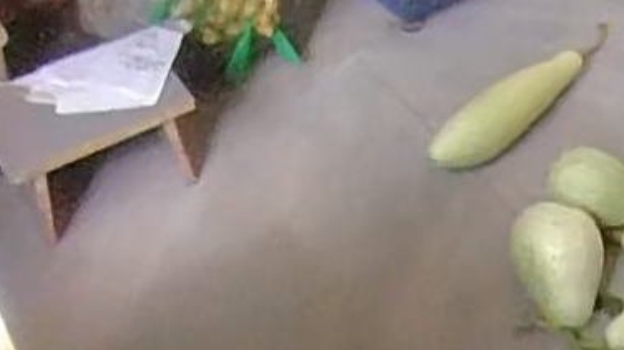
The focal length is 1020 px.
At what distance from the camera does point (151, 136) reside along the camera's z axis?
5.620 feet

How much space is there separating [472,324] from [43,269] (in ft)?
2.348

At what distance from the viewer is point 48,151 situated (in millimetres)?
1689

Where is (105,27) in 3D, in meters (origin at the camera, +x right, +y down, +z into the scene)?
(-0.401, -0.287, 1.956)

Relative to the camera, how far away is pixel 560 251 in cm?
161.9

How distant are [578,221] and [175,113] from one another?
2.226ft

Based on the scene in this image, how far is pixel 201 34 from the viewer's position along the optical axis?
1.951 m

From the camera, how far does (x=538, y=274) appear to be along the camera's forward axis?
161.0 centimetres

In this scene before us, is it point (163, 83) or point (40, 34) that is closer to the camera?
point (163, 83)

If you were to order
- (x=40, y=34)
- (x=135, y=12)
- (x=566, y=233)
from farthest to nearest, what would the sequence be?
(x=40, y=34), (x=135, y=12), (x=566, y=233)

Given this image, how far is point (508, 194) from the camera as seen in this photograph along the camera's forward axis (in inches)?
75.70

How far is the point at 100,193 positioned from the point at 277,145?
336 millimetres

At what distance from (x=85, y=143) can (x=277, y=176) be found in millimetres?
338

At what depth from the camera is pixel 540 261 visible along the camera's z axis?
160.7 cm

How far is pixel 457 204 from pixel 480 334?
0.956 feet

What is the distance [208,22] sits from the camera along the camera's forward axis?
1.945 meters

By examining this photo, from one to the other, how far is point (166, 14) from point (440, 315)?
29.29 inches

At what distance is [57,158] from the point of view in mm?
1690

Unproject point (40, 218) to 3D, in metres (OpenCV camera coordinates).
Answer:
(-0.462, 0.074, 1.723)

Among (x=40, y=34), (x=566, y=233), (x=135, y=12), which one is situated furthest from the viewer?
(x=40, y=34)

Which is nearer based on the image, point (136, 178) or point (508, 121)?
point (136, 178)

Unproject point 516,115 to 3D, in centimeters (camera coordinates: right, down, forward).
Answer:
(39.5, -11.7, 200.6)
